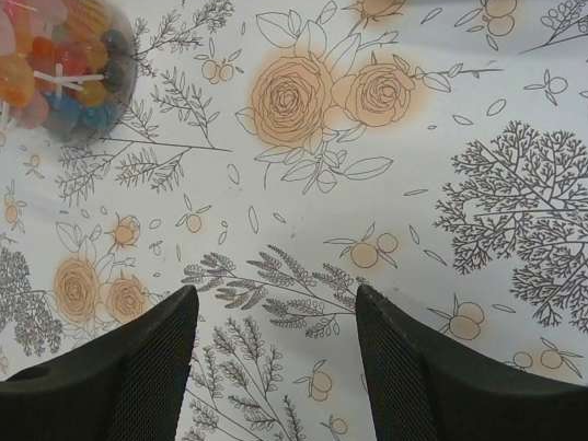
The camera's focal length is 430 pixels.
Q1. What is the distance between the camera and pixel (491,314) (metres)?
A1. Depth: 0.162 metres.

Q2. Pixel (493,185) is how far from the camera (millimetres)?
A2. 163 millimetres, roughly.

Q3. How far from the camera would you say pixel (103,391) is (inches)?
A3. Approximately 2.7 inches.

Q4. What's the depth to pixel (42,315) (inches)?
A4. Close to 10.5 inches.

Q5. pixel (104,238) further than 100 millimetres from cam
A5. yes

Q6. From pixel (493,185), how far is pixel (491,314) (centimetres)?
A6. Somewhere around 4.8 centimetres.

